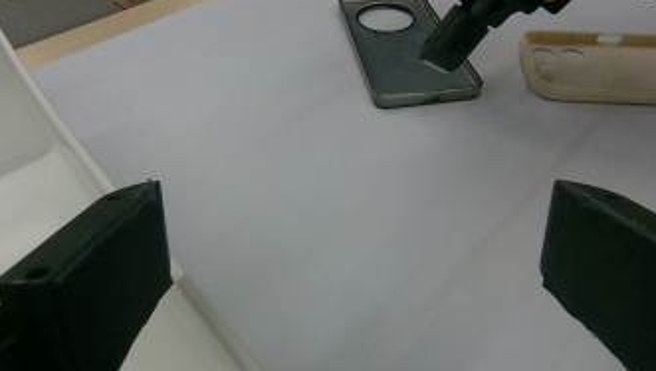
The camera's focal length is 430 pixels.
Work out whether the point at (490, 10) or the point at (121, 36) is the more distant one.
point at (121, 36)
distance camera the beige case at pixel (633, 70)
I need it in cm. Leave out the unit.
31.5
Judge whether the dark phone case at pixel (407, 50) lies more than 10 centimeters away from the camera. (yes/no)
yes
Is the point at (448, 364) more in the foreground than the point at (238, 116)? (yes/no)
yes
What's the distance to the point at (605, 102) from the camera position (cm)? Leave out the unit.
30.0
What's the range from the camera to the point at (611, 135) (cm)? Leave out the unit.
27.7
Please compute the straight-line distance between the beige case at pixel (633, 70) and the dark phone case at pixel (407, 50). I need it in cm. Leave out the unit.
16.6
